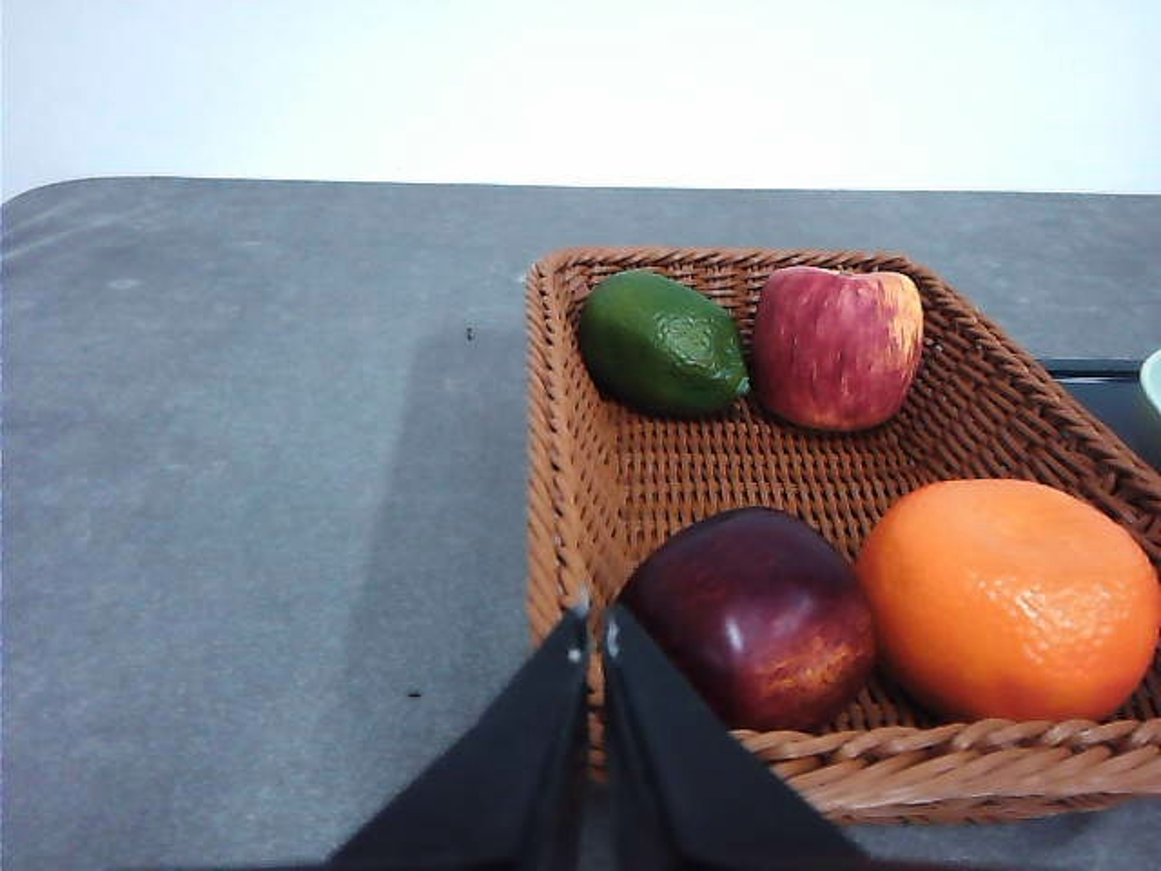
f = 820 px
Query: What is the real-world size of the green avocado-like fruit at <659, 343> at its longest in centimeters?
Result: 8.1
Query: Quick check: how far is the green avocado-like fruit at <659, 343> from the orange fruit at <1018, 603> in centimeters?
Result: 18.2
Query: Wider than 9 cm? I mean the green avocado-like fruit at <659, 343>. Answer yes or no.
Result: no
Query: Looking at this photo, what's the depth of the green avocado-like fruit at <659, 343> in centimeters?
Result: 34.8
